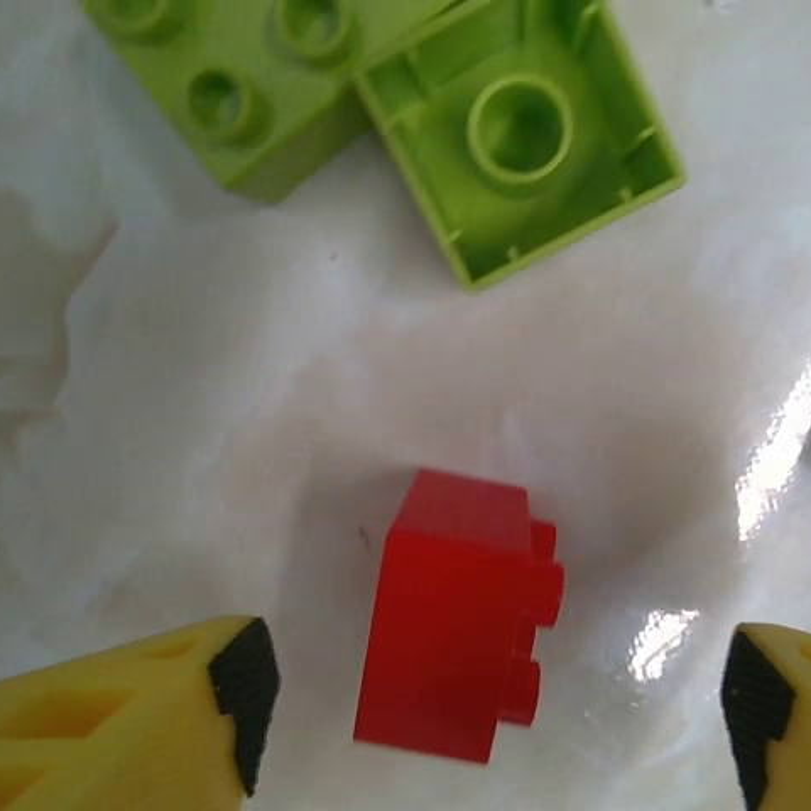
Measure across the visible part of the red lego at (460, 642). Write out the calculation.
True span ~ 4.1 cm
Edges: (439, 754), (490, 483)
Apparent span = sqrt((490 - 439)**2 + (754 - 483)**2) = 276 px
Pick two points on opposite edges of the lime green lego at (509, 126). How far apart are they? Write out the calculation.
True span ~ 3.1 cm
Edges: (407, 180), (630, 64)
Apparent span = sqrt((630 - 407)**2 + (180 - 64)**2) = 251 px
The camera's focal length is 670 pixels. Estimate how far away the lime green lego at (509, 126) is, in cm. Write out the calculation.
Depth = focal length * true span / apparent span = 670 * 3.1 / 251 = 8.3 cm
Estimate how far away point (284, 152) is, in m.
0.093
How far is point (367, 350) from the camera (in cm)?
11.2
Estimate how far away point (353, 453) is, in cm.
11.6
